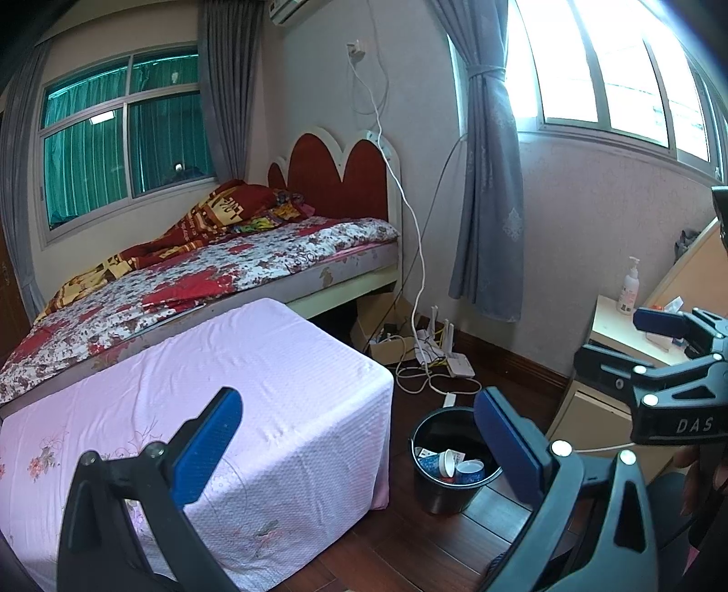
the pink cloth at (255, 401) depth estimate: 18.0 inches
the black bin at (448, 490) z distance from camera: 18.2 inches
measured depth of the spot at (548, 264): 33.0 inches
less depth (the spot at (316, 471) vs the spot at (209, 265)): the spot at (316, 471)
the spot at (139, 410) depth estimate: 16.5 inches
farther from camera (the spot at (503, 463) vs the spot at (356, 299)): the spot at (356, 299)
the spot at (526, 447) depth value: 2.7 inches
